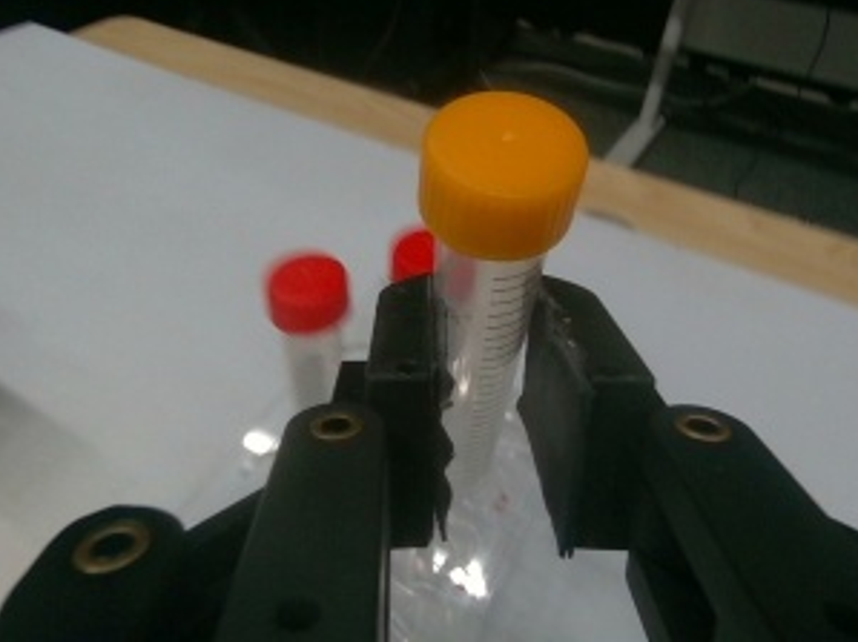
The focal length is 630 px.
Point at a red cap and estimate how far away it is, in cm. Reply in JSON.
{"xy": [305, 285], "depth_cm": 15.0}
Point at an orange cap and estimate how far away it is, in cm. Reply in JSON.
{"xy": [483, 170], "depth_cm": 7.2}
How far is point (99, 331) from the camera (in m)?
0.306
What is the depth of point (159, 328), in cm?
30.8
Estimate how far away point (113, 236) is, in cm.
35.8
